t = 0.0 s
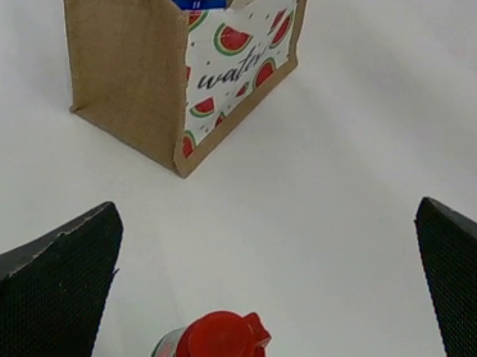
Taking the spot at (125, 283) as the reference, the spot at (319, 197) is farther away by 7cm.
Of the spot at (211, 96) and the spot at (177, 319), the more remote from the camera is the spot at (211, 96).
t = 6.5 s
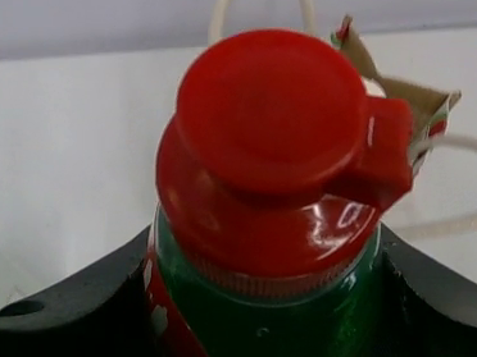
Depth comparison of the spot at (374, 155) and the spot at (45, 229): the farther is the spot at (45, 229).
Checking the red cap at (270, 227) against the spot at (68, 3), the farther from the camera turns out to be the spot at (68, 3).
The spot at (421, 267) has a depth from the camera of 9cm.
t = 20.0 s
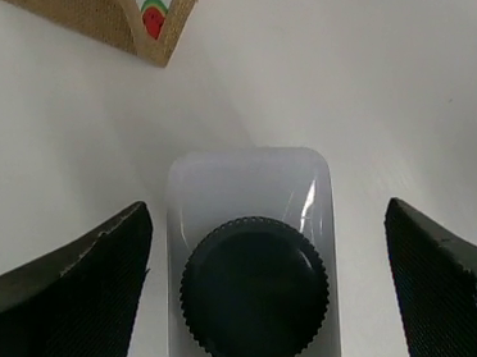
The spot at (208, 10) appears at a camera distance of 30cm.
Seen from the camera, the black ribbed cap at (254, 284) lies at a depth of 12cm.
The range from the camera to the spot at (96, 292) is 11cm.
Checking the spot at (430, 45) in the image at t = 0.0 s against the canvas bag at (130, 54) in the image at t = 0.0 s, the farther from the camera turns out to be the spot at (430, 45) in the image at t = 0.0 s.
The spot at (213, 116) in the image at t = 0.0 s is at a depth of 47cm.
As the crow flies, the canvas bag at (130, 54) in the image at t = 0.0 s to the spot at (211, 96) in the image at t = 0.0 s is 8cm.
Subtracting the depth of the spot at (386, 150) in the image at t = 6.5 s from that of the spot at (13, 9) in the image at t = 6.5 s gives 49cm.
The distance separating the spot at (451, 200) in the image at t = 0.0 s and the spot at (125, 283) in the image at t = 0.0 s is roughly 31cm.
